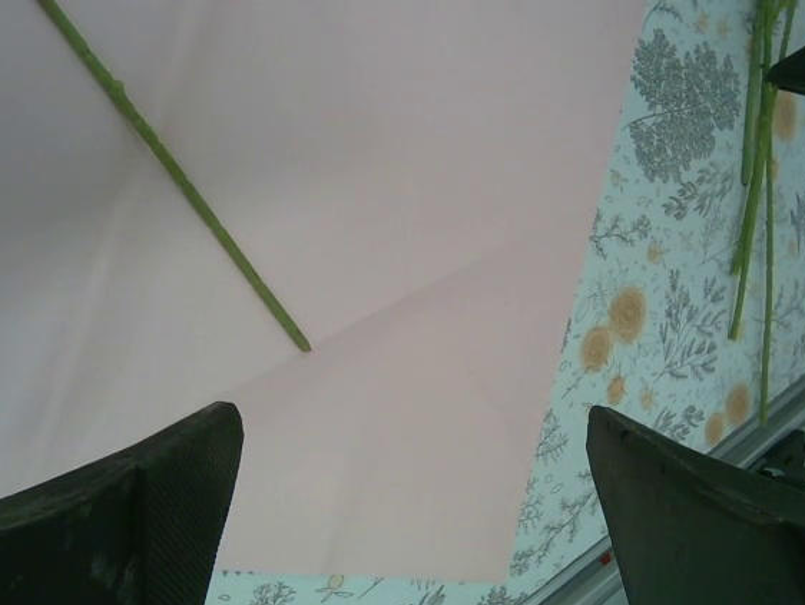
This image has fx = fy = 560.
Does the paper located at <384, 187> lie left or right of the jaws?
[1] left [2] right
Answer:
1
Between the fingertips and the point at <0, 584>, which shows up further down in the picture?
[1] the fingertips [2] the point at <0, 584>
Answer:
2
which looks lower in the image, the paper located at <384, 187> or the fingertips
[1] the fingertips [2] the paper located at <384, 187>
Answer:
1
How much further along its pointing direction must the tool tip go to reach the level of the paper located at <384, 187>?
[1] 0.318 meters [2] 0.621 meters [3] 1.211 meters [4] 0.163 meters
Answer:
4
